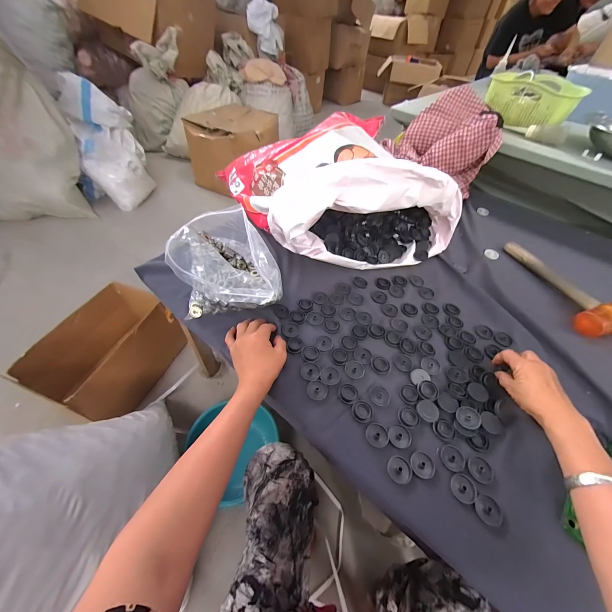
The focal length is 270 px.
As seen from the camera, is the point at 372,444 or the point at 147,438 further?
the point at 147,438

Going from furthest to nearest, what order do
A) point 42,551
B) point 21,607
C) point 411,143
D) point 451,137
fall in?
point 411,143 → point 451,137 → point 42,551 → point 21,607

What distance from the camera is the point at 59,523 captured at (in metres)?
0.411

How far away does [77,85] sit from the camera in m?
1.679

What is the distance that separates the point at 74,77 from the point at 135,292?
1698 millimetres

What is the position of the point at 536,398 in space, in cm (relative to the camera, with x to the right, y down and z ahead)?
(33.0, 13.2, 38.7)

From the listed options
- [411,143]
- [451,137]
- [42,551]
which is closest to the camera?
[42,551]

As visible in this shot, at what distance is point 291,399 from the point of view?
0.428 m

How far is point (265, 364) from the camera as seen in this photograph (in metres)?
0.420

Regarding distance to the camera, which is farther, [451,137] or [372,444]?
[451,137]

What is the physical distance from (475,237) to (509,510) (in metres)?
0.631

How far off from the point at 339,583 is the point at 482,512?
0.508 m

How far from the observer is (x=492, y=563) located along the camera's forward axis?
33.4 centimetres

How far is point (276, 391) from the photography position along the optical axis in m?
0.429

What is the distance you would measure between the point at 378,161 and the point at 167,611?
687 millimetres

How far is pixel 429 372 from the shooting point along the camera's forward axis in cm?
47.9

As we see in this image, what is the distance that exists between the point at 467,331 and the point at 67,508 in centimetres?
76.4

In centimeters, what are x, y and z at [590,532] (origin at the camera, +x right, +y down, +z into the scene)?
(30.4, 24.2, 28.9)

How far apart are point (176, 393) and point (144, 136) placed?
228.5cm

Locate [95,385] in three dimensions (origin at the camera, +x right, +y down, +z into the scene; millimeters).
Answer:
(-544, 206, 700)

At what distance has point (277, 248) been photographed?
666 millimetres

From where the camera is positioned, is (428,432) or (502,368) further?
(502,368)

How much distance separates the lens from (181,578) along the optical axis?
249 mm
